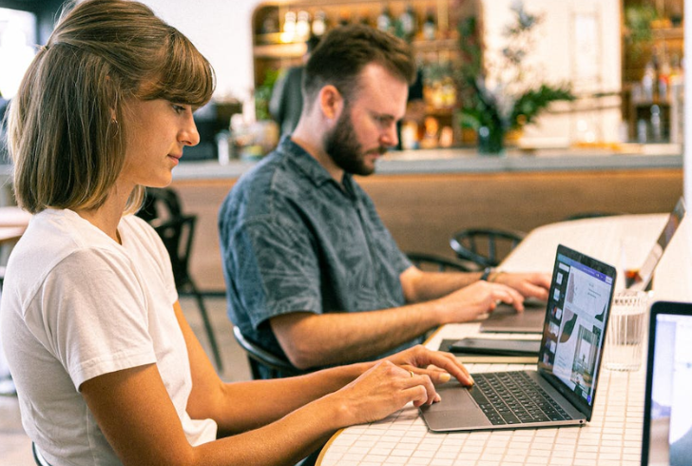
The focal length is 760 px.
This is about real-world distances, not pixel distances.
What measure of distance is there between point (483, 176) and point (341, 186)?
2764 millimetres

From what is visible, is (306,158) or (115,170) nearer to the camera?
(115,170)

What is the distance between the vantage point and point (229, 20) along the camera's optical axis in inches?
331

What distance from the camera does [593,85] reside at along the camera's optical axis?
768cm

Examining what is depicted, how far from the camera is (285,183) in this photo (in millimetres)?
1963

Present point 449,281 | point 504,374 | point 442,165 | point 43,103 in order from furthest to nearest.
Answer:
point 442,165
point 449,281
point 504,374
point 43,103

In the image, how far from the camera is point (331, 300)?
199 centimetres

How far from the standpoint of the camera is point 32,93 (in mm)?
1154

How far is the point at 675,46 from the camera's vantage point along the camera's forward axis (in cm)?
746

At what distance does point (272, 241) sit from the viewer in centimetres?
183

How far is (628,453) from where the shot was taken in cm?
107

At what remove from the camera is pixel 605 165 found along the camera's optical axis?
4516mm

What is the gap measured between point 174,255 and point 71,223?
104 inches

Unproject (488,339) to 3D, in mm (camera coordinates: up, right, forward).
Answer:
(-232, 311, 1673)

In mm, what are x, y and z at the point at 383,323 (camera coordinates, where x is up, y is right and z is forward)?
(-227, 94, 1910)

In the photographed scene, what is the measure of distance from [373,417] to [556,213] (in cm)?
365

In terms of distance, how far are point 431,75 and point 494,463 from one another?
491 centimetres

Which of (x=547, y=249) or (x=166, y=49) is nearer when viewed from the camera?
(x=166, y=49)

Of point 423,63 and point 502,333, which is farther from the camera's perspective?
point 423,63

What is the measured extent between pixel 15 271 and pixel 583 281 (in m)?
0.85

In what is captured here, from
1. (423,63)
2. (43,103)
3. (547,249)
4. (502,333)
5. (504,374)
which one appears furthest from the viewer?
(423,63)

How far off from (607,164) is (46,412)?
3.98m

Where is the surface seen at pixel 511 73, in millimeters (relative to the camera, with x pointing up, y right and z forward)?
(1623, 1691, 7789)
